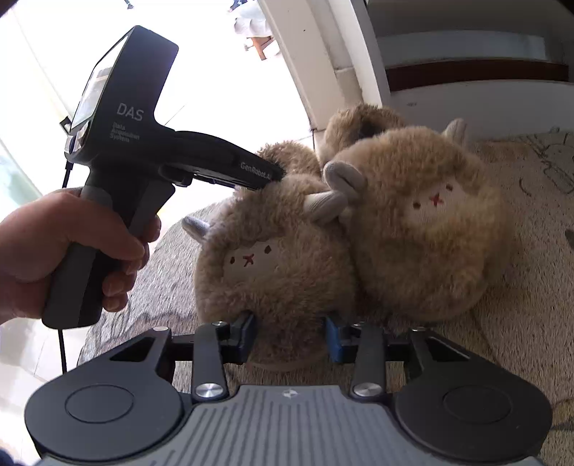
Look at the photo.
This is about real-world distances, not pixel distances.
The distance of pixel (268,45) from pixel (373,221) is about 1996 mm.
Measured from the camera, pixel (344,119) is 218 mm away.
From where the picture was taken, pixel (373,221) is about 150 mm away.
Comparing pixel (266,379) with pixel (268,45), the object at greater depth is pixel (268,45).
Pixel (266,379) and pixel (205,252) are 112 mm apart.
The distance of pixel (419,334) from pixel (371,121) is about 199 mm.
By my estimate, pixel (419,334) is 80 mm from the camera.
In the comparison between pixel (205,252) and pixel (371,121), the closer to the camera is pixel (205,252).
